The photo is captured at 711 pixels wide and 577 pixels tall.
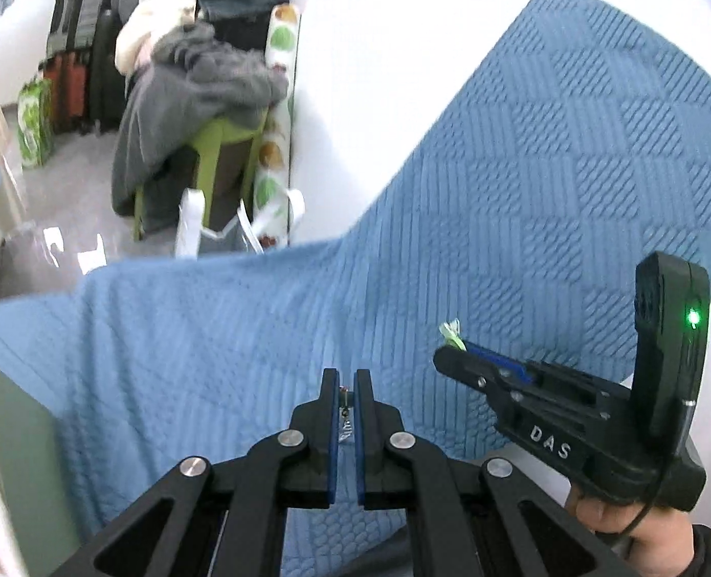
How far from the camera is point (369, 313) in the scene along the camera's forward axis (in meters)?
0.386

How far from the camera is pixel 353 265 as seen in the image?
0.408 m

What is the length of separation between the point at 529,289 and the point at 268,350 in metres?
0.268

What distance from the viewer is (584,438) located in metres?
0.086

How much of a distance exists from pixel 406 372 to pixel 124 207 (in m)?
0.851

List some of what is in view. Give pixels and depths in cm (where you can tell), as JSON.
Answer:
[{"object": "fine ball chain", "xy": [346, 410]}, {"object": "blue quilted blanket", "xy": [528, 206], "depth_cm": 27.1}]

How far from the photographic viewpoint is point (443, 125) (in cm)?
32.5

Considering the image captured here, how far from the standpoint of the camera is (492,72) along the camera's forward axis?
0.884ft

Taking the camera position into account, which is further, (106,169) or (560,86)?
(106,169)

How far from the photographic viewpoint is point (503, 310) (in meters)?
0.297

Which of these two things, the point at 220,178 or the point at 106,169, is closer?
the point at 220,178

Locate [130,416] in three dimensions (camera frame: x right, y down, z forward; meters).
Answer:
(-0.184, 0.104, 0.193)

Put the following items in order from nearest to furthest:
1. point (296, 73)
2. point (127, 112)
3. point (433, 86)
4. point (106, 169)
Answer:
point (433, 86) → point (127, 112) → point (296, 73) → point (106, 169)

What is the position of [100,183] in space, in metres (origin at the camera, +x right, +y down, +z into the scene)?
(-0.935, -0.398, 0.826)

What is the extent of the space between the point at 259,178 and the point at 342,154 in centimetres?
26.8

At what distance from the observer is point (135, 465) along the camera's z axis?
170 millimetres

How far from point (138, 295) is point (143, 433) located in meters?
0.143

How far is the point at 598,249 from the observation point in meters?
0.221
